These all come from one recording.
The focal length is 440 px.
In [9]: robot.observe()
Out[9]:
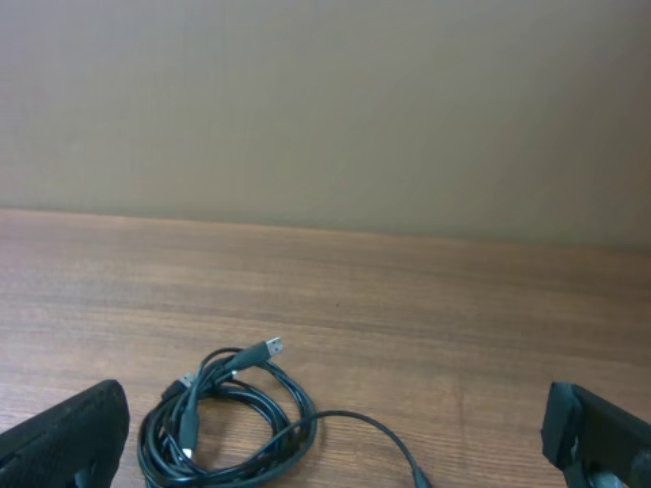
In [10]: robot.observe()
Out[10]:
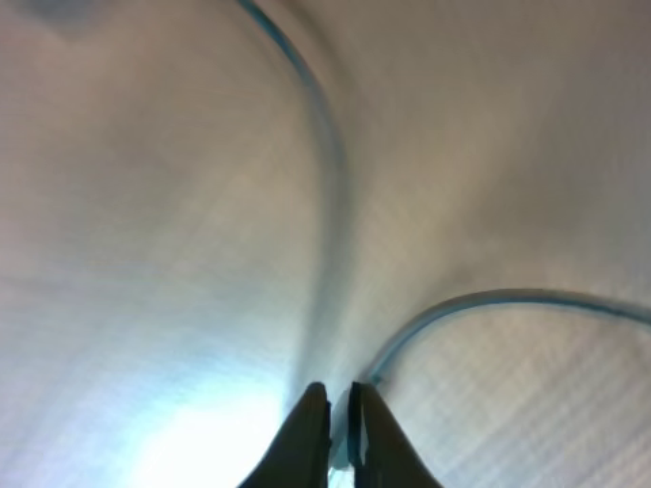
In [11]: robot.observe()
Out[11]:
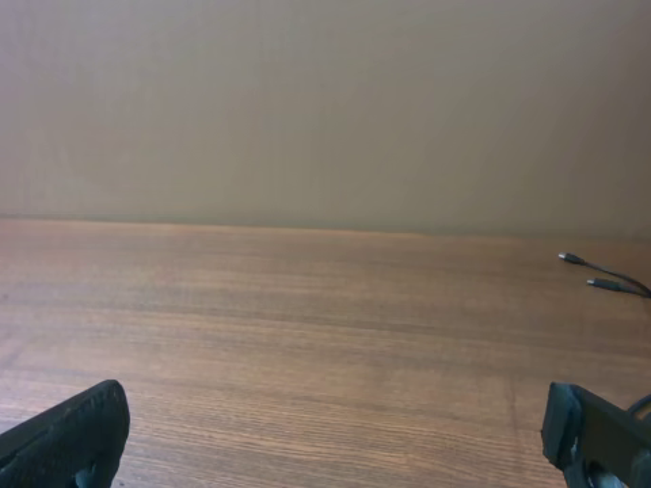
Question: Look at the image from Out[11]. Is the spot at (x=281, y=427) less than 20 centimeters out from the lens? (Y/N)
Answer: N

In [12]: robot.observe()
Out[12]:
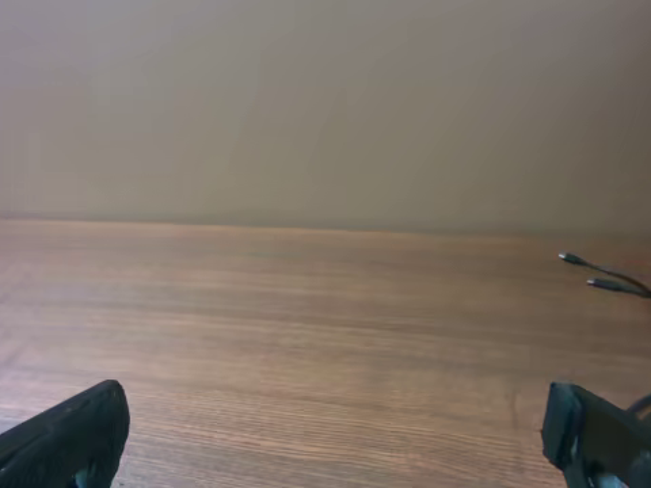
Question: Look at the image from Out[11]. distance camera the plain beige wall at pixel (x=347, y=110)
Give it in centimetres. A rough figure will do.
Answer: around 58 centimeters

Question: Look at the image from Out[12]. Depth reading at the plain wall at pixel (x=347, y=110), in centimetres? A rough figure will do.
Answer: around 58 centimeters

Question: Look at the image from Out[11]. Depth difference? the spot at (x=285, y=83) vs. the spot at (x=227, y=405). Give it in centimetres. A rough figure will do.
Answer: around 24 centimeters

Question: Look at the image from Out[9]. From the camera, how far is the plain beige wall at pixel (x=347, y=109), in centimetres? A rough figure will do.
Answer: around 58 centimeters

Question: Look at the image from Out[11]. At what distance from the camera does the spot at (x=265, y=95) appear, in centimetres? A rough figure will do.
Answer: around 60 centimeters

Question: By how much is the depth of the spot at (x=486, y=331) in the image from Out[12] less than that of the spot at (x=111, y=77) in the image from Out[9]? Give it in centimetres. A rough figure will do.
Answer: 19 centimeters

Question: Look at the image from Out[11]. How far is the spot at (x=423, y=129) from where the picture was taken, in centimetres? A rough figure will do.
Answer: around 57 centimeters

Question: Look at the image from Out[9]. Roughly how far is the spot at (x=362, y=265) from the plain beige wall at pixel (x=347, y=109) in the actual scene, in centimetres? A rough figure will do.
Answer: around 21 centimeters

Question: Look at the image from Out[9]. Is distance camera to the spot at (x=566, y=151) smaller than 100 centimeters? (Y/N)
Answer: Y

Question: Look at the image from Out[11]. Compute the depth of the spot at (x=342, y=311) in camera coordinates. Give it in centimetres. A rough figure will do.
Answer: around 46 centimeters

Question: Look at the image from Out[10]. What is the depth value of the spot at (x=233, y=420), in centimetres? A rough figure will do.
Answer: around 18 centimeters

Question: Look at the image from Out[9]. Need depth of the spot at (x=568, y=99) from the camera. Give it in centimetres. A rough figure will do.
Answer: around 53 centimeters

